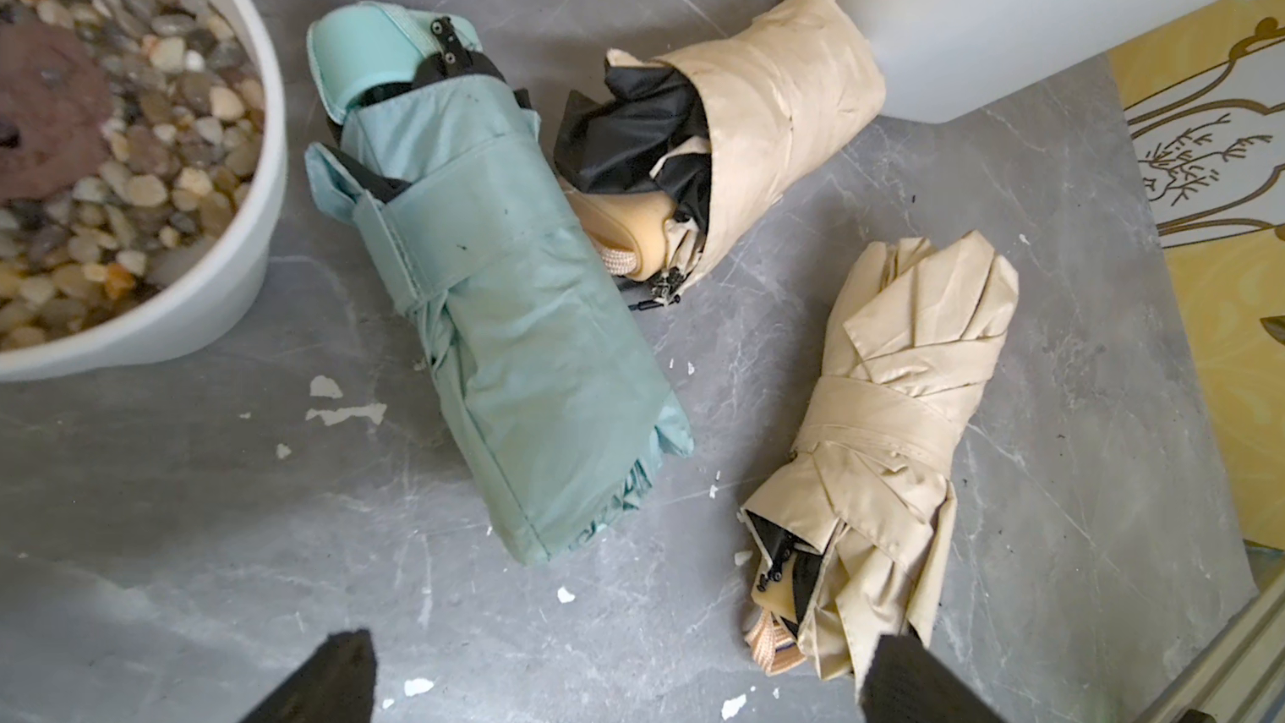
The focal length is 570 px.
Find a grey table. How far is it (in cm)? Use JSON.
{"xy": [62, 557], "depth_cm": 15.2}
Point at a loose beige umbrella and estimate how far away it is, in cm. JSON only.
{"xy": [772, 117], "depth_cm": 20.4}
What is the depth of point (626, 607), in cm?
21.8
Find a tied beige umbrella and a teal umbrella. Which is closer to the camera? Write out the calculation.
Tied beige umbrella: at (894, 418), depth ≈ 22.2 cm
Teal umbrella: at (501, 312), depth ≈ 16.4 cm
Depths: 16.4 < 22.2
Closer to the camera: teal umbrella
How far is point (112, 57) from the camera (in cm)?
11.1
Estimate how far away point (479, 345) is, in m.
0.162
